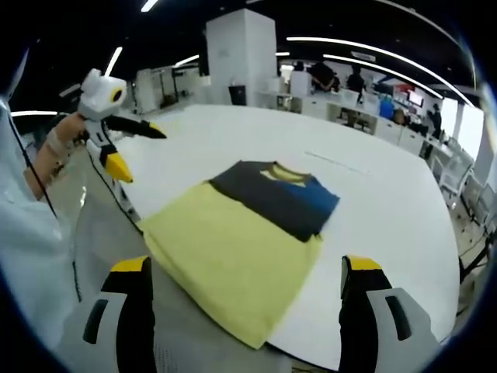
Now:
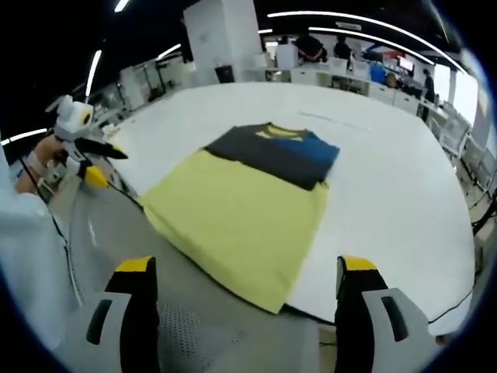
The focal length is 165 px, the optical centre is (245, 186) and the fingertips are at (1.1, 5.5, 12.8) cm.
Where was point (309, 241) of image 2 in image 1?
[296, 290]
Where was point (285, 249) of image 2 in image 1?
[273, 296]
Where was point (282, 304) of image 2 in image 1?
[263, 341]
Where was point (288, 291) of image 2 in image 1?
[270, 331]
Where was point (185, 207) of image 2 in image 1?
[184, 242]
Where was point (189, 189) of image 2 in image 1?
[189, 224]
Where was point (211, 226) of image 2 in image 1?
[207, 264]
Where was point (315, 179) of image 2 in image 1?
[311, 231]
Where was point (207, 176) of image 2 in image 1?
[209, 213]
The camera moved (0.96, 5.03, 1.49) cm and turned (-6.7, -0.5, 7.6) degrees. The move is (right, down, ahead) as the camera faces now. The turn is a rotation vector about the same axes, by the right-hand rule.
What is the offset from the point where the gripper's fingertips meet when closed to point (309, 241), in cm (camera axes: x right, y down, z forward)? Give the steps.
Same point in image 1: (296, 290)
Lens distortion: too large to triangulate
Depth by eye ~ 22.2 cm
Right of the camera ~ 9.5 cm
Down from the camera ~ 8.1 cm
From the fingertips = (right, down, depth) - fingertips = (9.5, 8.1, 22.2) - (1.1, 5.5, 12.8) = (8.4, 2.6, 9.4) cm
Would closing now pinch that exact spot? no
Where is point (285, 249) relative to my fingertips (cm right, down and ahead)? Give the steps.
Same point in image 1: (273, 296)
Lens distortion: too large to triangulate
Depth by eye ~ 22.0 cm
Right of the camera ~ 5.7 cm
Down from the camera ~ 9.1 cm
From the fingertips = (right, down, depth) - fingertips = (5.7, 9.1, 22.0) - (1.1, 5.5, 12.8) = (4.6, 3.6, 9.2) cm
Would closing now pinch that exact spot? no
